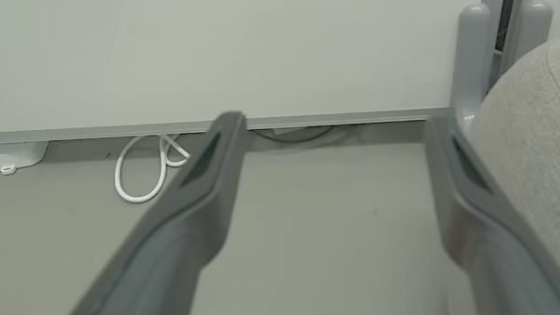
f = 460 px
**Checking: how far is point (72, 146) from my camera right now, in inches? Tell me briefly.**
Approximately 32.1 inches.

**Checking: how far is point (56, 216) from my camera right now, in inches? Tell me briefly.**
Approximately 27.4 inches.

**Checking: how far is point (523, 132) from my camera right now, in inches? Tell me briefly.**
Approximately 9.8 inches.

